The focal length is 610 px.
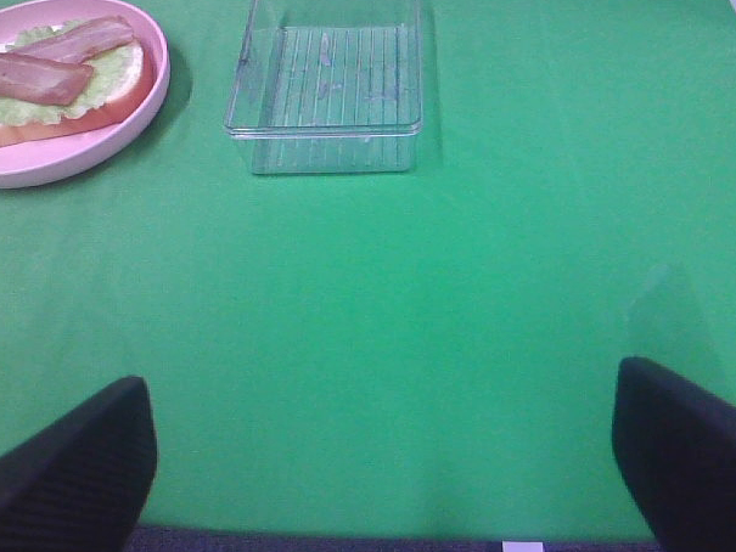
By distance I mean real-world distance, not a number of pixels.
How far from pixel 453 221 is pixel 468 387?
0.116 metres

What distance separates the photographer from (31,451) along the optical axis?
0.090 m

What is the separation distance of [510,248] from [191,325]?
20.5 cm

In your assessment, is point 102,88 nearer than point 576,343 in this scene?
No

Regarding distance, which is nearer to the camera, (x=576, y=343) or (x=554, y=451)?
(x=554, y=451)

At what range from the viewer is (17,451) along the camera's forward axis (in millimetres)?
91

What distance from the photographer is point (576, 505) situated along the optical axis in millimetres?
307

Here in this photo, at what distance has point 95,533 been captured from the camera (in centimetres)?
9.9

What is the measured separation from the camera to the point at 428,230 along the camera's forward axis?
0.400m

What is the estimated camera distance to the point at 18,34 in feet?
1.681

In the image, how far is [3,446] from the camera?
13.37 inches

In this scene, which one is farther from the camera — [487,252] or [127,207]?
[127,207]

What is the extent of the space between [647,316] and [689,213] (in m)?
0.087

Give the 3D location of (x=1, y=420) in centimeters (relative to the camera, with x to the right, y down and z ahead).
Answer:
(-20.4, 8.0, 34.7)

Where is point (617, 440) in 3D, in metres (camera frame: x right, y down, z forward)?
(0.049, 0.032, 0.121)

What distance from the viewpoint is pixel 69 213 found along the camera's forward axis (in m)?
0.424

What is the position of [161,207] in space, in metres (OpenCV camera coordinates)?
(-0.143, -0.048, 0.423)

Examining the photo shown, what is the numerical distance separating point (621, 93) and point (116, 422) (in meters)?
0.456

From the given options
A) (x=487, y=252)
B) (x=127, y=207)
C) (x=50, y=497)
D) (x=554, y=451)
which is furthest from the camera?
(x=127, y=207)

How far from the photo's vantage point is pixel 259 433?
335 millimetres

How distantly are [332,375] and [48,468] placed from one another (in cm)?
26.7

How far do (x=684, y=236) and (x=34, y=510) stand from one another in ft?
1.295

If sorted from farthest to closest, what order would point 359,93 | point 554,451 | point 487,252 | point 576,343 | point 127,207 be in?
point 359,93, point 127,207, point 487,252, point 576,343, point 554,451
